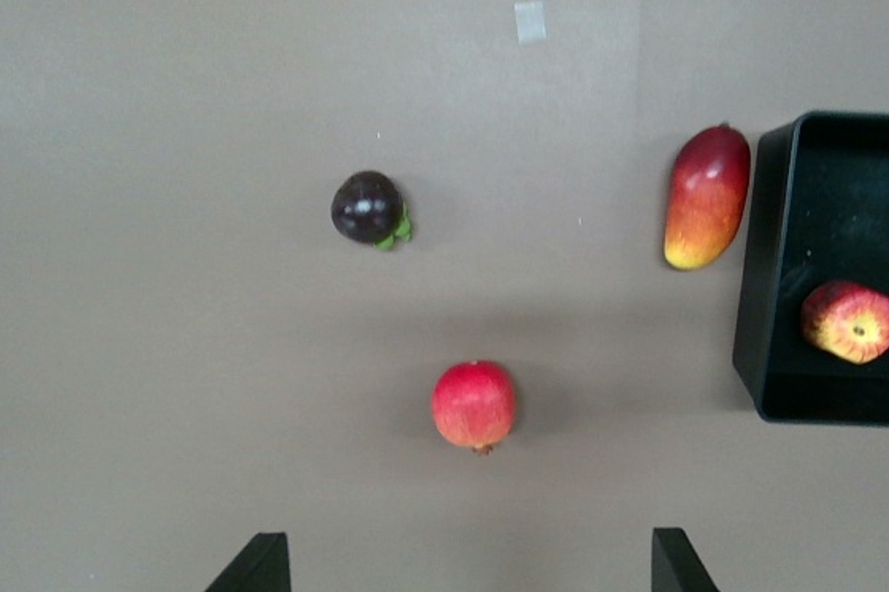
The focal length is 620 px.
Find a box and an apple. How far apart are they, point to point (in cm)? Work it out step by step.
Box: at (851, 189), depth ≈ 54.3 cm
Apple: at (848, 319), depth ≈ 50.7 cm
Difference in the image plane ≈ 11.8 cm
Depth difference = 54.3 − 50.7 = 3.6 cm
Distance = √(difference in the image plane² + depth difference²) = √(11.8² + 3.6²) = 12.3 cm
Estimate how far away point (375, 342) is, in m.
0.591
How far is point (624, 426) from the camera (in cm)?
60.1
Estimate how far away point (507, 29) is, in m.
0.521
